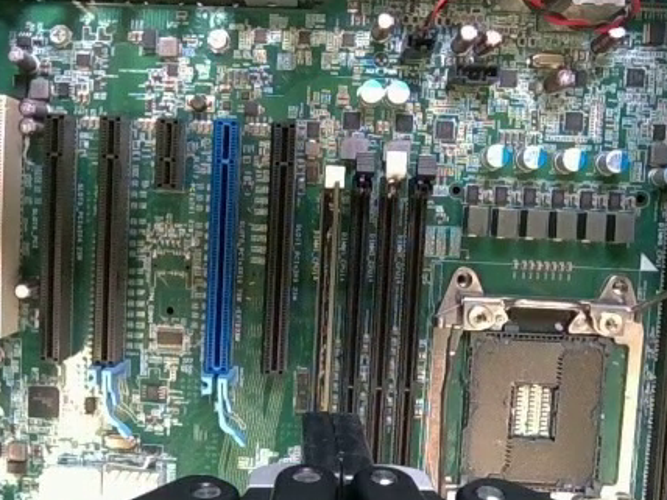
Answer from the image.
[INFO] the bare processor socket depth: 22.9 cm
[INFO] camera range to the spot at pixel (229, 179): 21.2 cm
